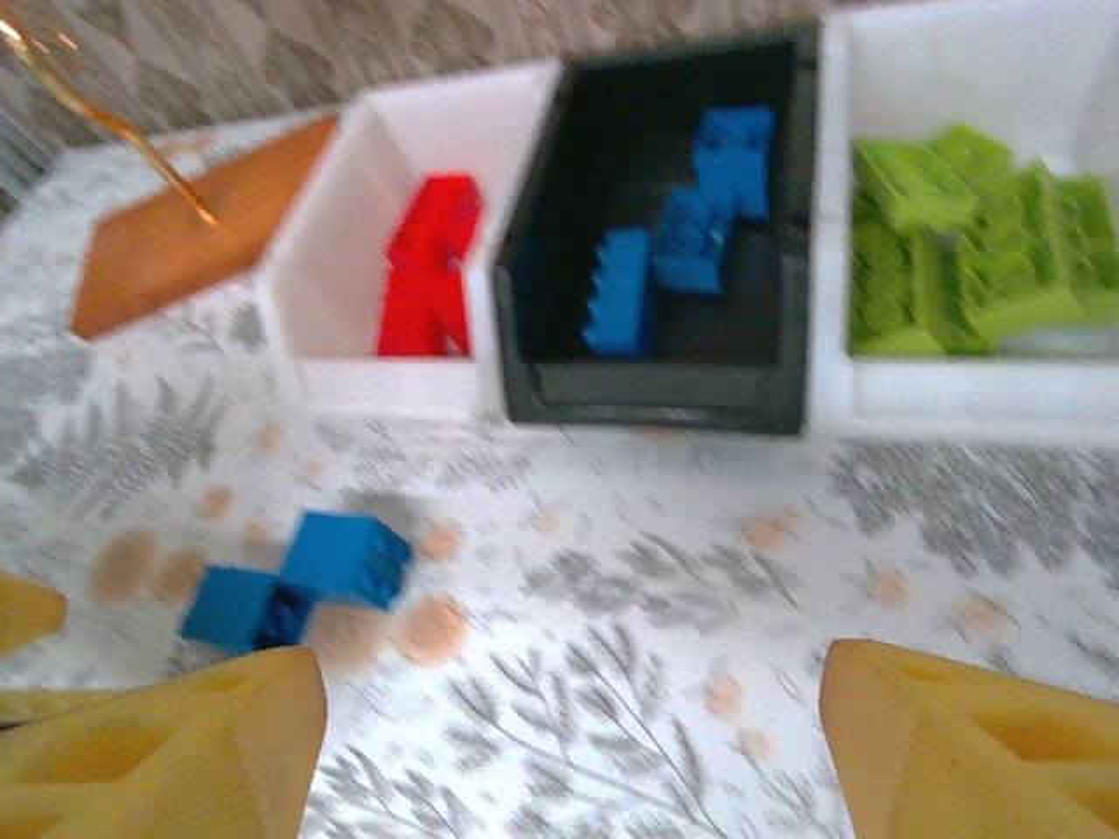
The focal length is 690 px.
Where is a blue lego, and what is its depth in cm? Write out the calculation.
Location: (731, 138)
Edges: (692, 159), (765, 163)
Size in pixels = sqrt((765 - 692)^2 + (163 - 159)^2) = 73 px
Physical size ≈ 3.3 cm
Distance = focal length * physical size / size in pixels = 690 * 3.3 / 73 = 31.2 cm
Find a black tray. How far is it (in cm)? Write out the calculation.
Location: (724, 367)
Edges: (513, 219), (808, 230)
Size in pixels = sqrt((808 - 513)^2 + (230 - 219)^2) = 295 px
Physical size ≈ 11.6 cm
Distance = focal length * physical size / size in pixels = 690 * 11.6 / 295 = 27.1 cm
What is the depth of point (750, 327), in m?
0.310
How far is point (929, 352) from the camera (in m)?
0.251
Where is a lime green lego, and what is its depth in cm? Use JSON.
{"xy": [915, 187], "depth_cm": 26.6}
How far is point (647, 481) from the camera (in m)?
0.290
